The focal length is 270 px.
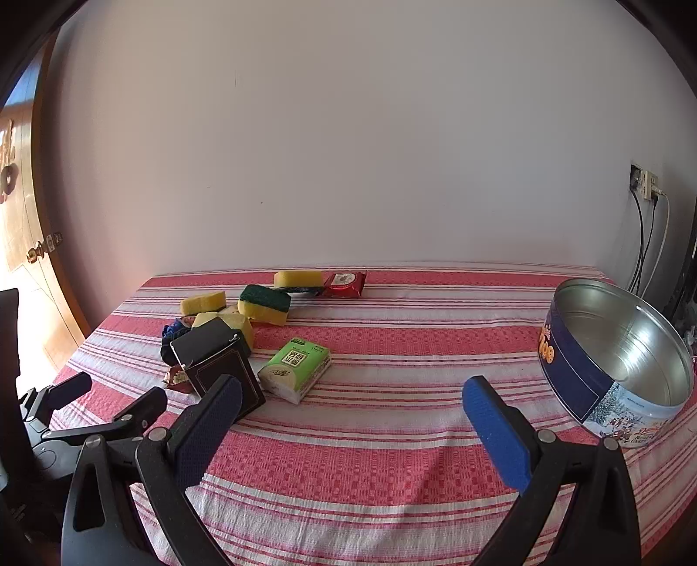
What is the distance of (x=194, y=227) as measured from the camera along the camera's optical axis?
0.49 metres

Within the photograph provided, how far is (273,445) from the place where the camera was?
0.671 feet

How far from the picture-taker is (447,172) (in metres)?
0.42

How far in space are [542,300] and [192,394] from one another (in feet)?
1.72

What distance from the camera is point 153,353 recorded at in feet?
1.01

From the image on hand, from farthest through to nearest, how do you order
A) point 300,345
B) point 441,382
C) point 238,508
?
1. point 300,345
2. point 441,382
3. point 238,508

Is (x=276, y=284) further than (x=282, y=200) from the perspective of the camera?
No

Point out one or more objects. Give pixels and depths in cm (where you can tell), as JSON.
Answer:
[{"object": "green tissue pack", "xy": [294, 364], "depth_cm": 25.6}, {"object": "tin", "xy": [619, 362]}]

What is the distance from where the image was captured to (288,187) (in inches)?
17.68

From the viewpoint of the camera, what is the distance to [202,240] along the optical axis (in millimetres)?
509

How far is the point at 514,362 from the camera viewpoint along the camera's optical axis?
0.873ft

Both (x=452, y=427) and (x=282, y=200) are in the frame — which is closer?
(x=452, y=427)

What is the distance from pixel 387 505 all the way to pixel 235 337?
0.577 feet

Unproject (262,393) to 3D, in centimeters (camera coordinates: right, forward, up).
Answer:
(-8.6, 23.8, -9.1)

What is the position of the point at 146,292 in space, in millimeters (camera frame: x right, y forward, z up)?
(-467, 481, 15)

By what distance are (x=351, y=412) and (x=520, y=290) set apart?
359mm

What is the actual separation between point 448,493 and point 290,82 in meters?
0.59

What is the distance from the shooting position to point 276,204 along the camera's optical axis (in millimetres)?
466
